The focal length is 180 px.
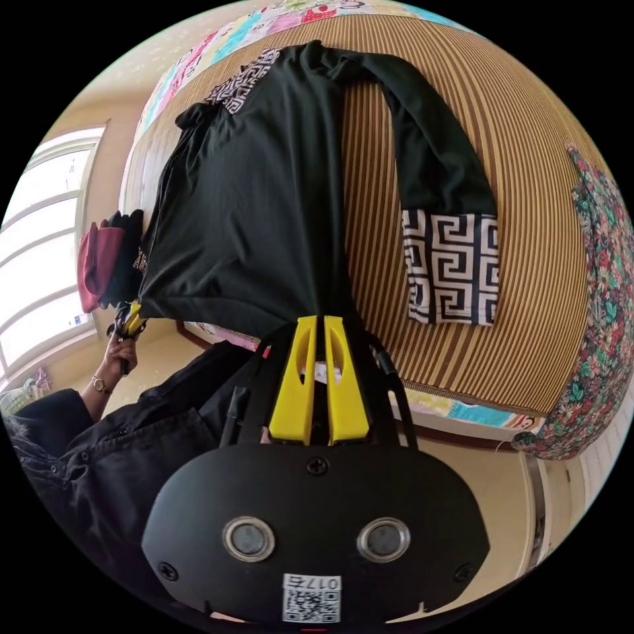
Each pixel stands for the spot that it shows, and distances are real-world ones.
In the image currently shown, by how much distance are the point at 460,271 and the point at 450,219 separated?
50mm

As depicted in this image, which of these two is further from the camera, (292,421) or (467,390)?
(467,390)

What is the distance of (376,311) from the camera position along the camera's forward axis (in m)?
0.189

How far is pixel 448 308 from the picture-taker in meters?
0.149

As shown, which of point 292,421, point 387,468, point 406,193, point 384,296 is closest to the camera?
point 387,468

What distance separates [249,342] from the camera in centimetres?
28.9

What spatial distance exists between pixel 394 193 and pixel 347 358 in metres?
0.163

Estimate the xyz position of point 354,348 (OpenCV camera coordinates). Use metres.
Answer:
(0.020, 0.013, 0.095)

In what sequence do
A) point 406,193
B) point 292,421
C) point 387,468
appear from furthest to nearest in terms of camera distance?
point 406,193 > point 292,421 > point 387,468

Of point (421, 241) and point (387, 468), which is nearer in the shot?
point (387, 468)

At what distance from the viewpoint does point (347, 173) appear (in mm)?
152

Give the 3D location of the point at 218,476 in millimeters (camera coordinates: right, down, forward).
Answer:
(-28, 45, 38)

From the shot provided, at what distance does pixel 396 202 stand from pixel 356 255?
2.67 inches

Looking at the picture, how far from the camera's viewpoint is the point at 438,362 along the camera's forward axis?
175 mm

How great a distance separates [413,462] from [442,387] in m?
0.184

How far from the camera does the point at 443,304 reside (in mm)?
148

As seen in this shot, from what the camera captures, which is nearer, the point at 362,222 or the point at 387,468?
the point at 387,468

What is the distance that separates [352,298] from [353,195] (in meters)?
0.108

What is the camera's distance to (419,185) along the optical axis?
0.396 feet

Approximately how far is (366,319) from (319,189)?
0.144 metres

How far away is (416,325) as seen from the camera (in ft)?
0.579

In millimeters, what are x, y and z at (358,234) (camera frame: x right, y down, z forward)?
(42, -89, 170)

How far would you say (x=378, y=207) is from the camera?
0.154 metres
